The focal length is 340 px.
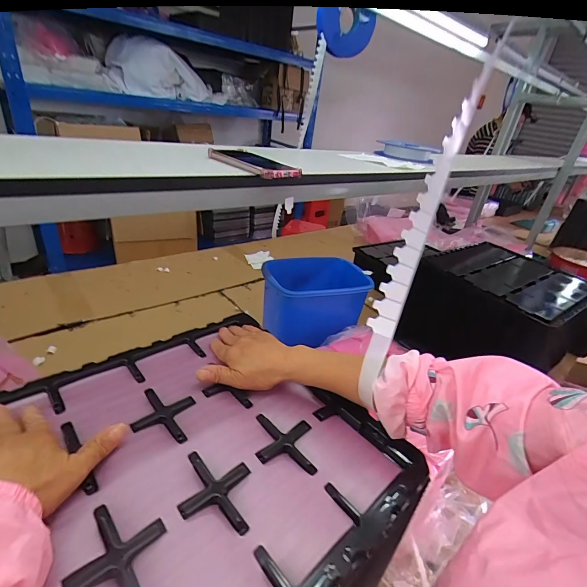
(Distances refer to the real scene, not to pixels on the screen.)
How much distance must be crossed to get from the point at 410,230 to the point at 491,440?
0.685ft

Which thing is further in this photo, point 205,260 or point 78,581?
point 205,260

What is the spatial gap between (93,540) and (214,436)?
4.86 inches

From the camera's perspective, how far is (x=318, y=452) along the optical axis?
341 millimetres

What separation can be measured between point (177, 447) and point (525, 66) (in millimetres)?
2384

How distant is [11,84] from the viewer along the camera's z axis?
1578 mm

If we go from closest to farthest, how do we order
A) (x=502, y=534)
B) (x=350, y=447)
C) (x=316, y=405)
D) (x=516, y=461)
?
(x=502, y=534) → (x=516, y=461) → (x=350, y=447) → (x=316, y=405)

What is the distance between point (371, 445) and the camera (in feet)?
1.18

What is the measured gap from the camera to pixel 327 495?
1.008 feet

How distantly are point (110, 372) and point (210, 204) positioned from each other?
0.26 m

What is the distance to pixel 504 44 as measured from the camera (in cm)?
171.7

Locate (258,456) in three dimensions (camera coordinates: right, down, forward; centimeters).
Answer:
(-3.5, 16.1, 33.1)

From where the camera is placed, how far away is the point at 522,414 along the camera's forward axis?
0.26 m

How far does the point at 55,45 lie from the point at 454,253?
2176 mm

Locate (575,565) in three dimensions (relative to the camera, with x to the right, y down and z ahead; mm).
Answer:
(146, 141, 174)

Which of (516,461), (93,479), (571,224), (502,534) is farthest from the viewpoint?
(571,224)

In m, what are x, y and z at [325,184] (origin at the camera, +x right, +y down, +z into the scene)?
(0.059, -0.201, 0.620)

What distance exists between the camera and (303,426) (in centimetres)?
36.7

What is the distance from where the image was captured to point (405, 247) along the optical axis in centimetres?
35.8

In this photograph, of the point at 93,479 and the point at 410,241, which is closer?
the point at 93,479

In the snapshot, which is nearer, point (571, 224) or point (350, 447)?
point (350, 447)

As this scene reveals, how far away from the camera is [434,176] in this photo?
350mm

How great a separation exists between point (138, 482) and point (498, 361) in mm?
347
